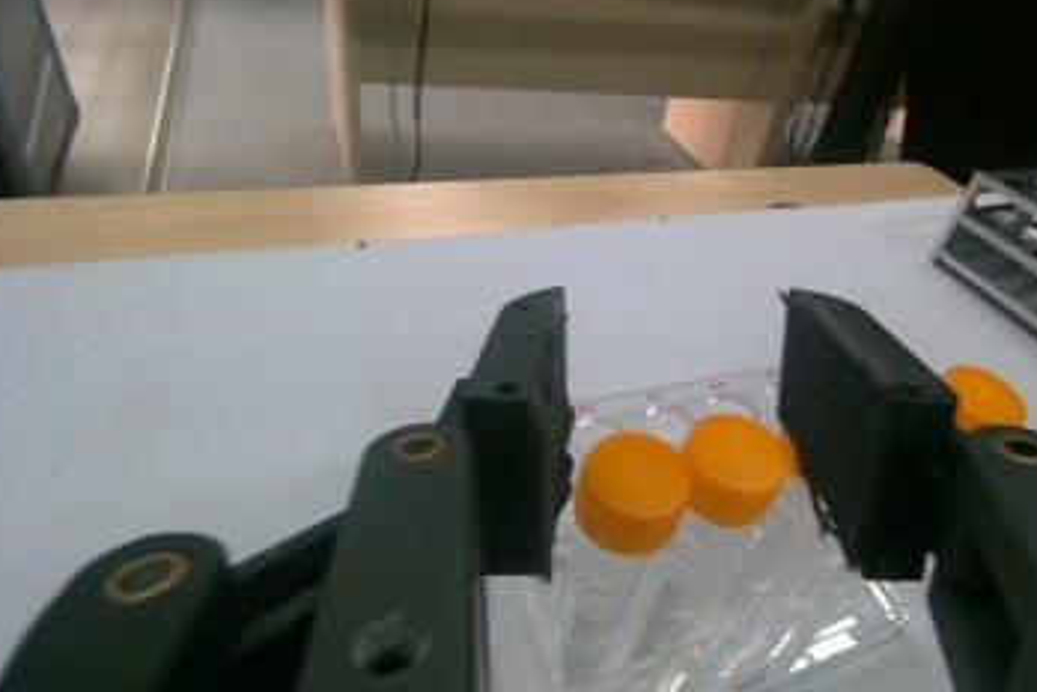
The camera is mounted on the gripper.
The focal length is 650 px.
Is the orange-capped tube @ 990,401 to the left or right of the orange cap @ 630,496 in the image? right
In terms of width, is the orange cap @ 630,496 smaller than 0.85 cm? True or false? false
